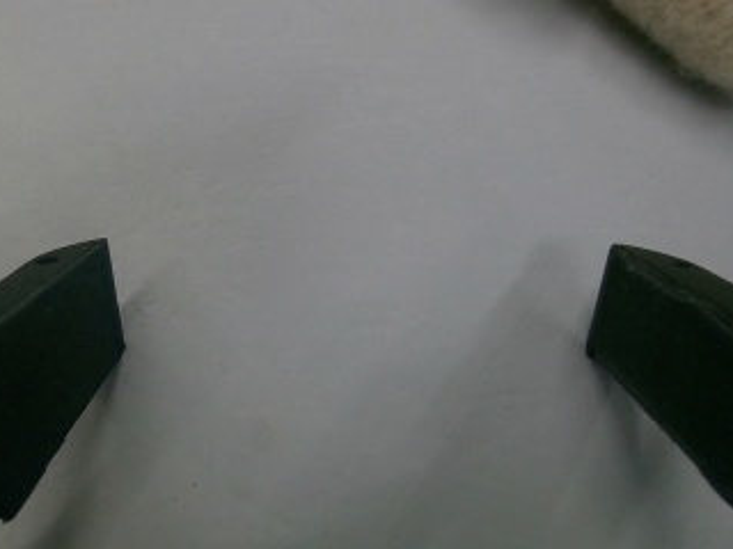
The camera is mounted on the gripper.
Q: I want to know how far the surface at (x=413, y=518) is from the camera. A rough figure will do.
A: Maybe 0.08m.
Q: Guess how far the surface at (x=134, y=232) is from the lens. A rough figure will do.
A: Maybe 0.10m.
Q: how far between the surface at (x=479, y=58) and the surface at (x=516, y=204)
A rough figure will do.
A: ~0.05m
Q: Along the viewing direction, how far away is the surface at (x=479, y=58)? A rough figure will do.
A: The camera is 0.13m from the surface at (x=479, y=58).
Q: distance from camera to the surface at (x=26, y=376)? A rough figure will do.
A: Looks like 0.06m.
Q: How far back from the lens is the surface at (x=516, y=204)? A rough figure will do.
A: Looks like 0.11m.
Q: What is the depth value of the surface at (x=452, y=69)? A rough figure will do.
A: About 0.13m.
